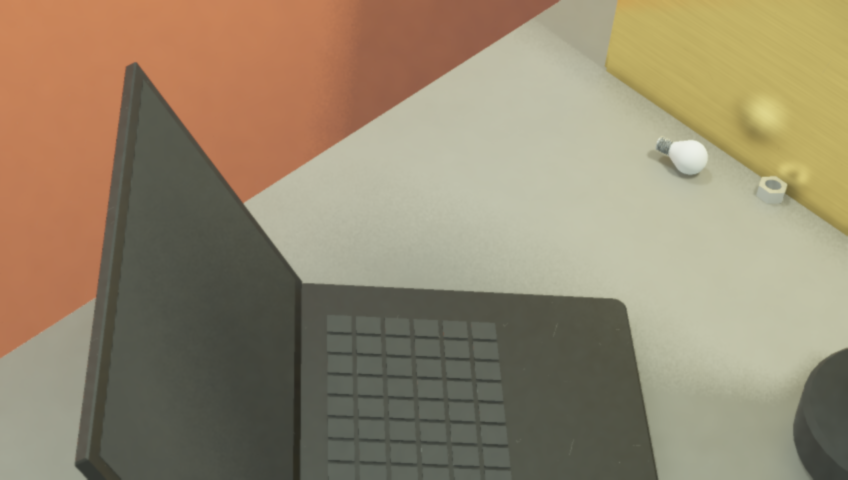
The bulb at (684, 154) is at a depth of 1.43 meters.
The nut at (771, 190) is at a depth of 1.43 meters.
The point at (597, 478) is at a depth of 1.18 meters.
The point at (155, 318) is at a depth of 1.05 meters.
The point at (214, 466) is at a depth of 1.05 meters.
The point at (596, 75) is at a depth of 1.54 meters.
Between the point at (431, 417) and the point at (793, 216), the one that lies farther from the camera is the point at (793, 216).
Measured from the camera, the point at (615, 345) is 1.28 meters away.
